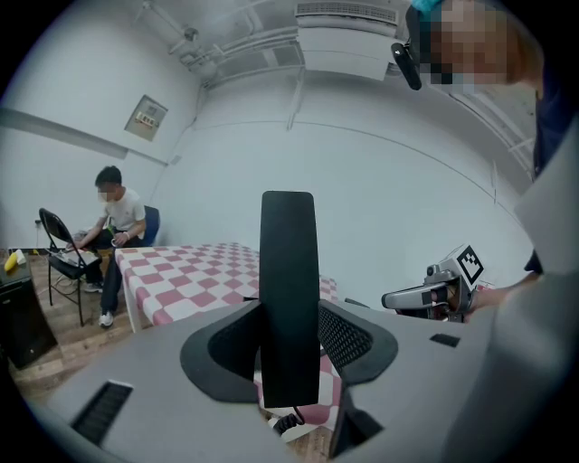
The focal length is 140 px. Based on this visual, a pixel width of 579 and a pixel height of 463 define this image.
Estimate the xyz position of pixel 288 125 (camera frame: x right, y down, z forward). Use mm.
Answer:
(-6, -1125, 1217)

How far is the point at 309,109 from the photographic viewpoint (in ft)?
3.861

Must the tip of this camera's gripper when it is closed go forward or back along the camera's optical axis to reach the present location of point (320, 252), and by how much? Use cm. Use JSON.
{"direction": "forward", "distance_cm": 100.4}

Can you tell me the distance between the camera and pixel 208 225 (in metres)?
1.447

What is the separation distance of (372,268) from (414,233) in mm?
473

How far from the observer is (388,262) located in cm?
95.5

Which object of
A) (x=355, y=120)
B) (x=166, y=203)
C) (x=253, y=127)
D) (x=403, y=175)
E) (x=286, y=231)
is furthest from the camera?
(x=166, y=203)

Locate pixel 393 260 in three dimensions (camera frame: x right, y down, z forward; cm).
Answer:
(85.3, 23.7, 94.4)

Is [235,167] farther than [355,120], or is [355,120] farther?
[235,167]

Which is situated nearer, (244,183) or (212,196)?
(244,183)

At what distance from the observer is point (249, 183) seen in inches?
51.96

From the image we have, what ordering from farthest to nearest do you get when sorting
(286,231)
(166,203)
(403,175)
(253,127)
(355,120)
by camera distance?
1. (166,203)
2. (253,127)
3. (355,120)
4. (403,175)
5. (286,231)

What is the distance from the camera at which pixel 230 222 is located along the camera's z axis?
136.6 cm

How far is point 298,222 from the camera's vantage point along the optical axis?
0.108m

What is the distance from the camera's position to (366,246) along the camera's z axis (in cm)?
101.1

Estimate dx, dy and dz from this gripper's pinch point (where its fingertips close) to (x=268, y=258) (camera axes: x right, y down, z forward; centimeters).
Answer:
(-2.4, -3.3, -0.6)

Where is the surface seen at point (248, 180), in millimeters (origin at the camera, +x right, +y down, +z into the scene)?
(-416, -533, 1324)

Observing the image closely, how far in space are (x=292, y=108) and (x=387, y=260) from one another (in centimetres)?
177.5

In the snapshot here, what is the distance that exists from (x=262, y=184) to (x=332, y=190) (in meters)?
0.660

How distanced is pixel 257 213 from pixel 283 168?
501 millimetres

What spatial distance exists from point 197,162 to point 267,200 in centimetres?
212.4

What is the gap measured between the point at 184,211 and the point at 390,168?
2400 millimetres

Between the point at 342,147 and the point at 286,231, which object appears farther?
the point at 342,147

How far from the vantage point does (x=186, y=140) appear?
1.676m

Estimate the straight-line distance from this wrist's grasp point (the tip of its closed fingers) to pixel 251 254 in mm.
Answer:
1053

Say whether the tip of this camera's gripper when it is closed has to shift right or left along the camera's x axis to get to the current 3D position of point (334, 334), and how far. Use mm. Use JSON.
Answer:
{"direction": "right", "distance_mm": 22}

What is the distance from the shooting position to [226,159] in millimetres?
1421
